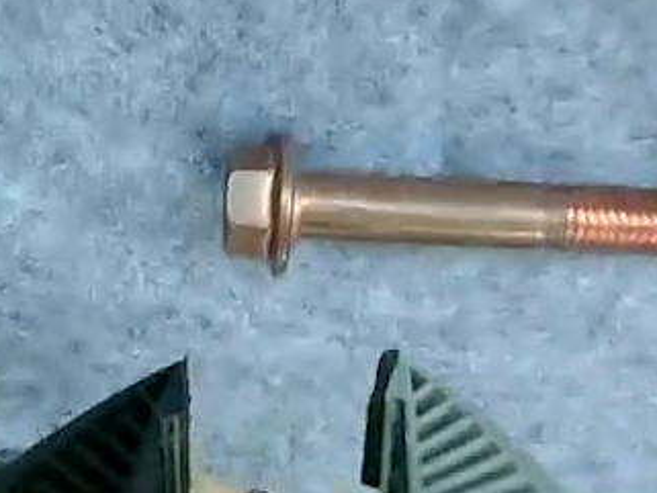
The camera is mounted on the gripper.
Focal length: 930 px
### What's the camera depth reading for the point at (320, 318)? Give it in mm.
152 mm.

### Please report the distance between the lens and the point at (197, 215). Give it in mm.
139 mm.

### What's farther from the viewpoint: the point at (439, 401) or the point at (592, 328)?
The point at (592, 328).

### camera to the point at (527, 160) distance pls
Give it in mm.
135 mm.

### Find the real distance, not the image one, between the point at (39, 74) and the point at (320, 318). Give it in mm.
59 mm.

